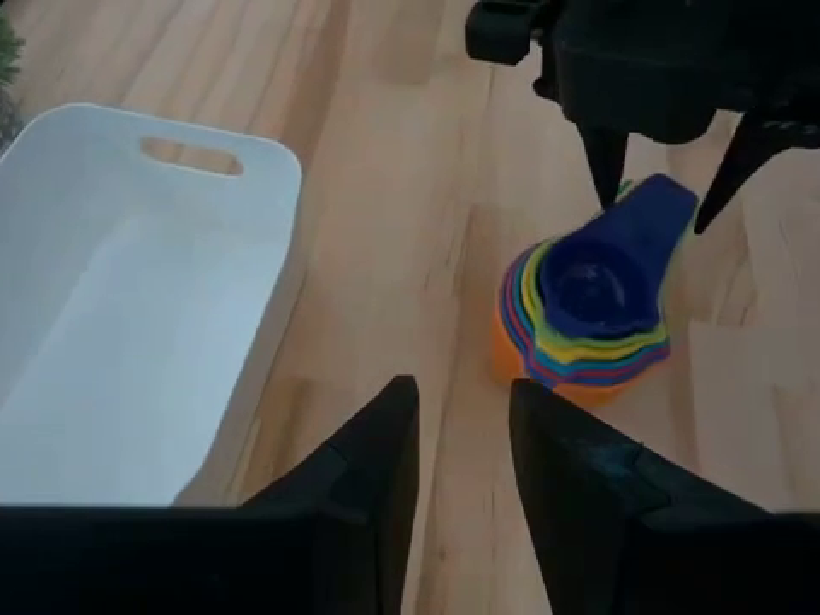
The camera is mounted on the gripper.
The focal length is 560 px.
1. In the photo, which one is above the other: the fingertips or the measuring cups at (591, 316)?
the measuring cups at (591, 316)
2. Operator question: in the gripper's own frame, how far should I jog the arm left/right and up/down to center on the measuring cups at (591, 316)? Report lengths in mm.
69mm right and 35mm down
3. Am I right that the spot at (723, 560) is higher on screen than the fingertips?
no
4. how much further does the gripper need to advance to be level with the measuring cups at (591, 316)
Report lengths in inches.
5.8in
